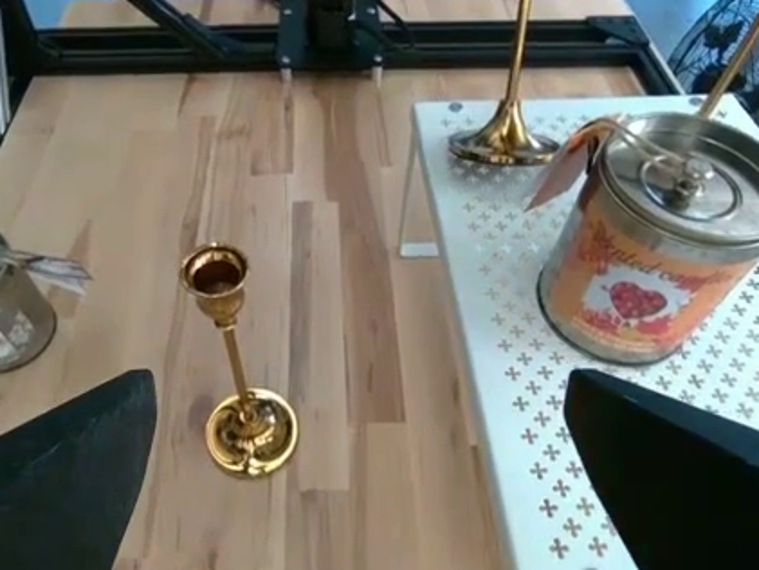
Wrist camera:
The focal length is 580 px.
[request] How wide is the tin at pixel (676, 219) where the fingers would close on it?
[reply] Maybe 76 millimetres.
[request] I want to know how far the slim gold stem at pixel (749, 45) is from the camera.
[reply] Estimated at 291 millimetres.
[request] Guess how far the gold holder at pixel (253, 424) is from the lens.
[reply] Around 408 millimetres.
